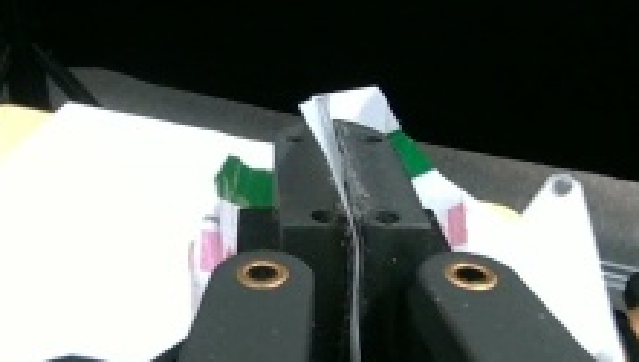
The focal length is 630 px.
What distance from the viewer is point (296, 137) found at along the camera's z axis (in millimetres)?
122

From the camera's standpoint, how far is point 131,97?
6.617ft

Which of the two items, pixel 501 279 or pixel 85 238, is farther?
pixel 85 238

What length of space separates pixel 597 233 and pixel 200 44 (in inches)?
44.22

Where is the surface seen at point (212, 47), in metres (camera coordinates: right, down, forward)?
(-0.267, -0.331, 1.521)

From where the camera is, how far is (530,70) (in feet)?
4.538

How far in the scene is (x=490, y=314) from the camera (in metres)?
0.069

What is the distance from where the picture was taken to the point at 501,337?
0.214 feet

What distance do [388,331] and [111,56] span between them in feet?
5.457

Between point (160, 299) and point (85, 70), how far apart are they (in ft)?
5.955

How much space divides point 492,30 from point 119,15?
89.6cm

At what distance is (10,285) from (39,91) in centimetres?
138.1

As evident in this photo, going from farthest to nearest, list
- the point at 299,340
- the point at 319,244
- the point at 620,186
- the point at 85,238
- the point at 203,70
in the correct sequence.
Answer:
the point at 620,186, the point at 203,70, the point at 85,238, the point at 319,244, the point at 299,340

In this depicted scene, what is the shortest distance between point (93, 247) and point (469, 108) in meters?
1.120

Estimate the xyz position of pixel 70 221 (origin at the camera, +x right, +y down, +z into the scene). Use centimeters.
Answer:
(-21.4, 3.5, 52.7)

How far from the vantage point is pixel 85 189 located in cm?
56.1

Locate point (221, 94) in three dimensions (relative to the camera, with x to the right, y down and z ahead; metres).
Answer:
(-0.258, -0.227, 1.610)

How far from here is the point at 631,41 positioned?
1303mm

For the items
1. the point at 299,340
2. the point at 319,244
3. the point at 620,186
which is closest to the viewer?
the point at 299,340

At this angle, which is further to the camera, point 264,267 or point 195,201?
point 195,201

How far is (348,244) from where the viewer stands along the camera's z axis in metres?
0.086

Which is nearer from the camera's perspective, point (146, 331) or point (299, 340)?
point (299, 340)

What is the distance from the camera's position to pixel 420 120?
1.513 meters
